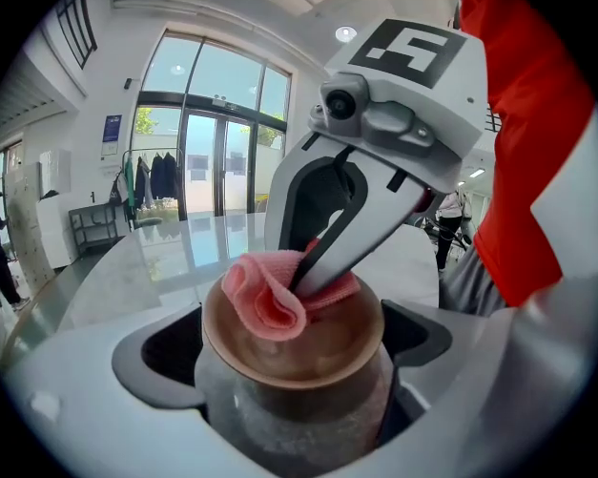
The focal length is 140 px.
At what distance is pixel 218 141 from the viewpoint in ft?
8.355

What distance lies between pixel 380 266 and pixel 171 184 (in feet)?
9.980

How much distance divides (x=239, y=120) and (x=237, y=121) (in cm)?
5.7

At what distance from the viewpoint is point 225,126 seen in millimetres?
2512

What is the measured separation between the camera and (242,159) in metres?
3.081

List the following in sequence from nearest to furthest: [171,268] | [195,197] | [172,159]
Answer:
[171,268] → [172,159] → [195,197]

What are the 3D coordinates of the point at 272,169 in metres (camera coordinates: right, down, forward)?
(-0.752, -1.968, 3.779)

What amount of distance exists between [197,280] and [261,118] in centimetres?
423.6

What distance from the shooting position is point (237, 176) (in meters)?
3.134

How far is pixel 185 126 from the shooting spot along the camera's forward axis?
6.350 feet

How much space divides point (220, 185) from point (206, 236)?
299.1 cm

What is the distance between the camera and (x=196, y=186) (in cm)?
254.6

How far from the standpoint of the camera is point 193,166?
235.8 cm

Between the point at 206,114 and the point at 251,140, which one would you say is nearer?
the point at 206,114

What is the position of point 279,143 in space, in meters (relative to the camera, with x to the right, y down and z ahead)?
(-0.552, -2.784, 3.707)

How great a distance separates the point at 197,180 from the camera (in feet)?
8.288

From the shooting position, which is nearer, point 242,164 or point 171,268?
point 171,268

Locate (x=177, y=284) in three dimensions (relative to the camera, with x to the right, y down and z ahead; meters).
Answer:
(-0.271, 0.105, 0.259)

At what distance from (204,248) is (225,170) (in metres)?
3.214

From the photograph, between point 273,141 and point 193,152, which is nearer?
point 193,152

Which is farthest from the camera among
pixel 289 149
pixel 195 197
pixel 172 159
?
pixel 289 149

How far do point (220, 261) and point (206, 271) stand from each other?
55 millimetres

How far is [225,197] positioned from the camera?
10.112 ft
